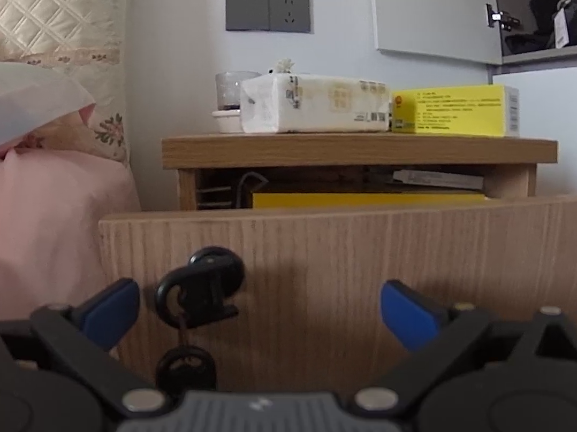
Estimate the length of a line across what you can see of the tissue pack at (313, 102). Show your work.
Real size ≈ 15.9 cm
Edges: (241, 102), (390, 102)
Apparent size = 390 - 241 = 149 px
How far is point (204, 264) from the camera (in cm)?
14.0
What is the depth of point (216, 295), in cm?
14.2
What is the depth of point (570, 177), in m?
0.618
